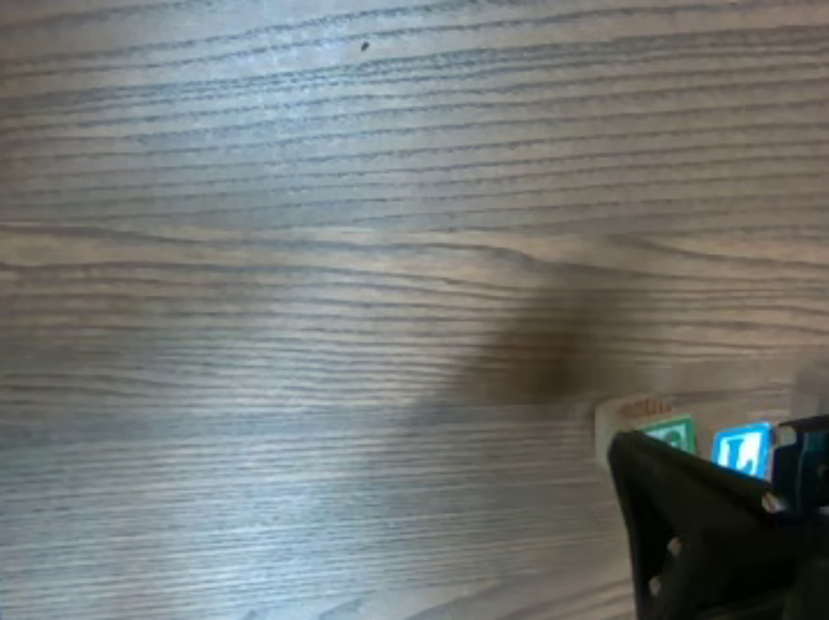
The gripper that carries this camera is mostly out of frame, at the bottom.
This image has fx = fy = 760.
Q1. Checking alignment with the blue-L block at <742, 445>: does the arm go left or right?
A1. The answer is right.

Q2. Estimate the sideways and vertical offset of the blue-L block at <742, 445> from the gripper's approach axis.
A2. Go 0.162 metres to the right and 0.118 metres down.

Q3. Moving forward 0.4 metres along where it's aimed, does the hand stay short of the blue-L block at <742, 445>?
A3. no

